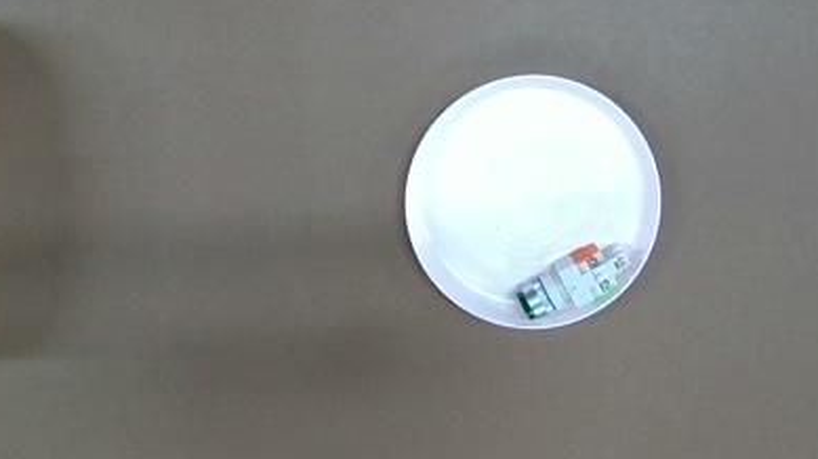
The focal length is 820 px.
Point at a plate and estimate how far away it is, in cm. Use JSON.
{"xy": [533, 169], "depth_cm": 59.7}
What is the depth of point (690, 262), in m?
0.61
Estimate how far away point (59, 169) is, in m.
0.61
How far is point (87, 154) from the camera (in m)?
0.61
